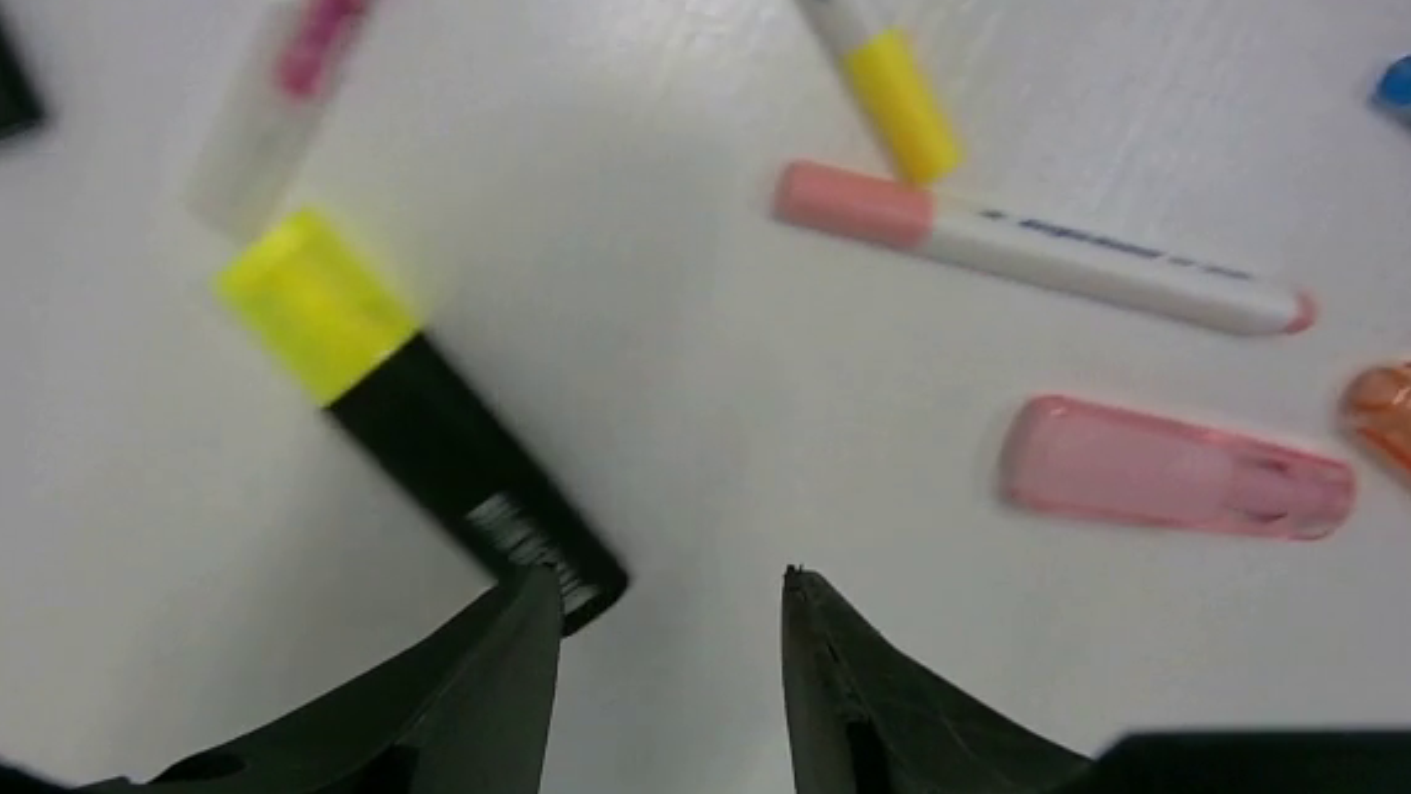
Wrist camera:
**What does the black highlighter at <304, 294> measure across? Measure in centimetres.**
Just about 2.4 centimetres.

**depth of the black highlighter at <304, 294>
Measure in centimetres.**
The depth is 18.8 centimetres.

